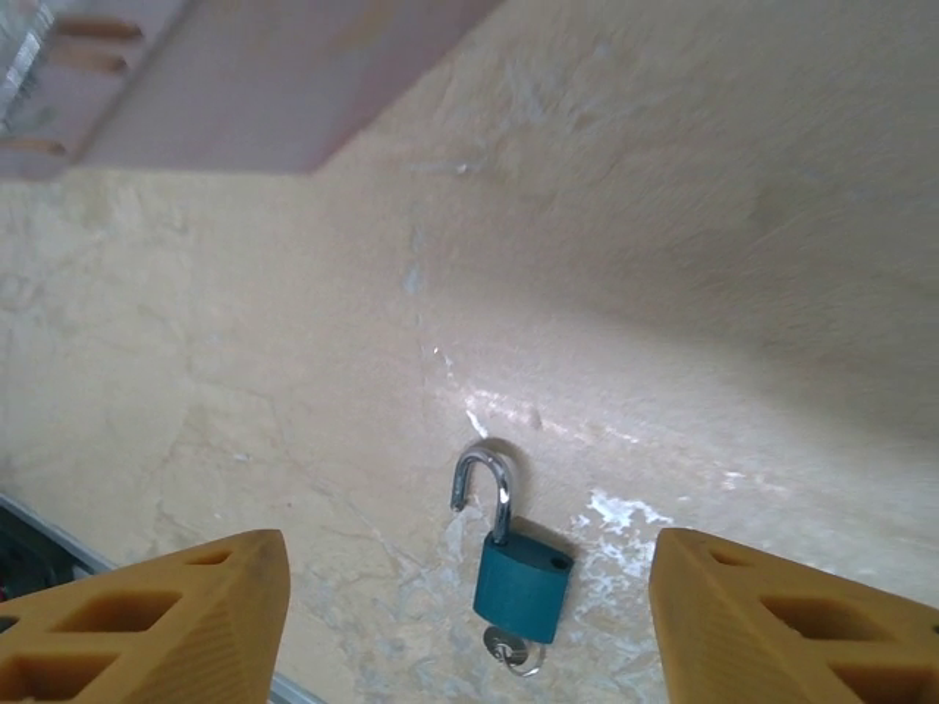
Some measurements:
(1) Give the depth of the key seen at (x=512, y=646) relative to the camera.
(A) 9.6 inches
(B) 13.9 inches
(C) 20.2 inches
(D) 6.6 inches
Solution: (D) 6.6 inches
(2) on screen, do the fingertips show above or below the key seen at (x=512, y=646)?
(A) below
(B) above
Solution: (B) above
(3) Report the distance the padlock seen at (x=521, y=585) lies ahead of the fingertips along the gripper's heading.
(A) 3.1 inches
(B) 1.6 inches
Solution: (B) 1.6 inches
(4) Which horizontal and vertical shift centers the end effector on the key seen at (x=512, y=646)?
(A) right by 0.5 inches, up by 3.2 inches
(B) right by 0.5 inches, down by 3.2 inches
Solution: (B) right by 0.5 inches, down by 3.2 inches
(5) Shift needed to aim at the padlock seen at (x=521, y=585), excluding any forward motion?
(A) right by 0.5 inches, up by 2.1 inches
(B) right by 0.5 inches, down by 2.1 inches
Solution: (B) right by 0.5 inches, down by 2.1 inches
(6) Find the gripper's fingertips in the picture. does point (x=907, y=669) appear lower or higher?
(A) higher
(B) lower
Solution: (B) lower
